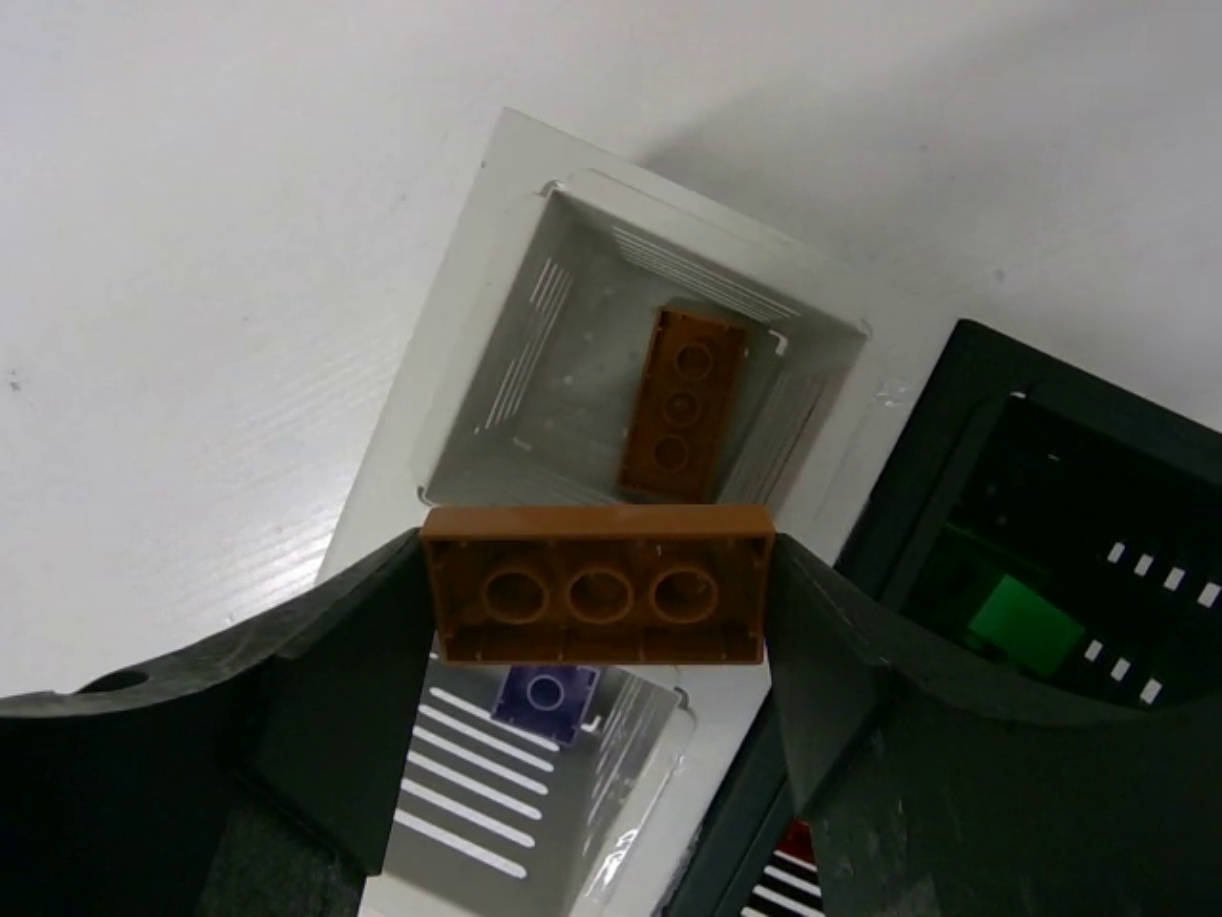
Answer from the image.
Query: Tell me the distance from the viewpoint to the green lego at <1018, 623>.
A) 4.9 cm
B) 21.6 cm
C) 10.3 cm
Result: B) 21.6 cm
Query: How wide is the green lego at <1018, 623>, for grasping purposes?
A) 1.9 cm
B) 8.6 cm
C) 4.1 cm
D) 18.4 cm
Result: A) 1.9 cm
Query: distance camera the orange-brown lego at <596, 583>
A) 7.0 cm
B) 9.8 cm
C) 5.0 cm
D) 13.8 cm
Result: D) 13.8 cm
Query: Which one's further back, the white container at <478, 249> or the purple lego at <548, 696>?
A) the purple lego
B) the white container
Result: A) the purple lego
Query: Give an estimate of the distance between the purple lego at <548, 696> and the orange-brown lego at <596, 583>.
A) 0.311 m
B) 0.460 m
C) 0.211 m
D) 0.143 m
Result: D) 0.143 m
